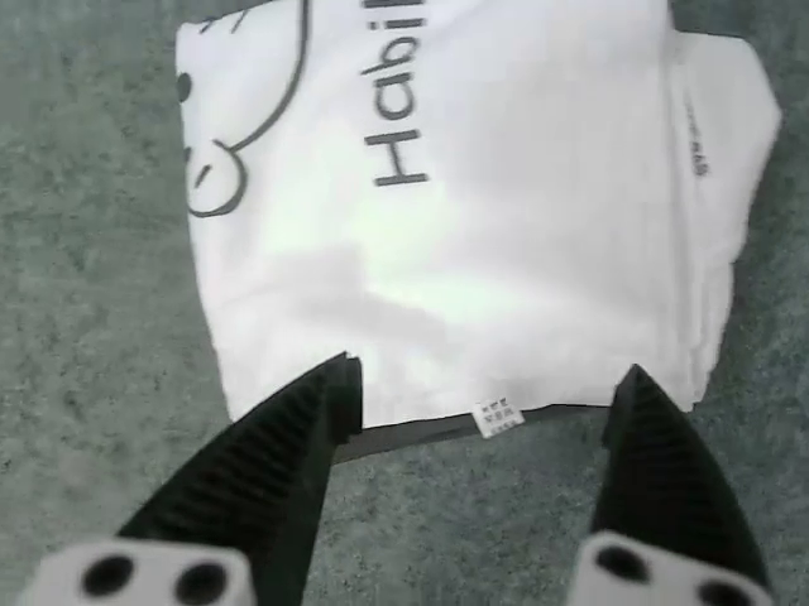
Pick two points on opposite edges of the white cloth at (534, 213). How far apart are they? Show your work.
True span ≈ 17.5 cm
Endpoints: (191, 213), (747, 213)
Apparent span = 747 − 191 = 556 px
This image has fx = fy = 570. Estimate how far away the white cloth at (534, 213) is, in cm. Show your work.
Distance = focal length × true span / apparent span = 570 × 17.5 / 556 = 17.9 cm
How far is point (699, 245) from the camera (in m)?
0.167
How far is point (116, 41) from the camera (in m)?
0.221
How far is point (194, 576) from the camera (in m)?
0.073
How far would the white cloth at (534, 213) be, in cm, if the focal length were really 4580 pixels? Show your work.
Distance = focal length × true span / apparent span = 4580 × 17.5 / 556 = 144.2 cm
